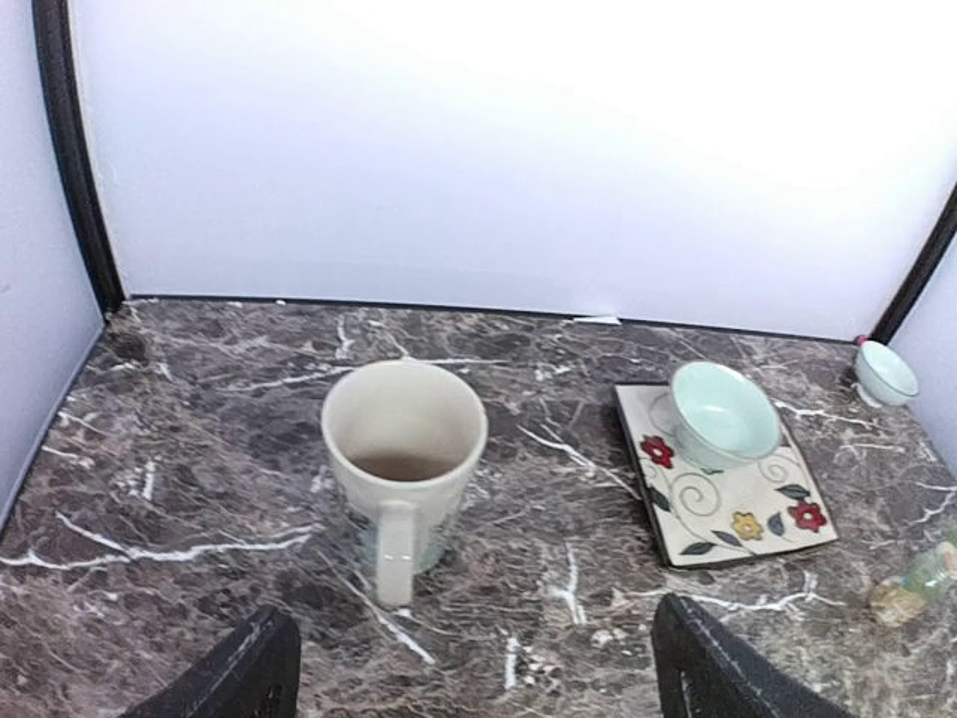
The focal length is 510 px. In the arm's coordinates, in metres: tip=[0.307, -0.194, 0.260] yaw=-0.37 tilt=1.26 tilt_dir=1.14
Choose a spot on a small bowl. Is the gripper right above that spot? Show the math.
Small bowl: pixel (728, 425)
Going straight down, the gripper lands: below the image
Error right in the image: about 0.286 m
Error up in the image: about 0.259 m
Image right, in the arm's axes = (cos(yaw), sin(yaw)) = (cos(-0.37), sin(-0.37)) = (0.932, -0.362)
Image up, in the arm's axes = (-sin(yaw), cos(yaw)) = (0.362, 0.932)
Move = error right * image right + error up * image up = 0.286 * (0.932, -0.362) + 0.259 * (0.362, 0.932) = (0.360, 0.138) m
New position = tip + move = (0.307, -0.194) + (0.360, 0.138) = (0.667, -0.056) m
Distance to move = sqrt(0.360^2 + 0.138^2) = 0.386 m
Lined up (within 0.02 m)? 0.386 >= 0.02, so no
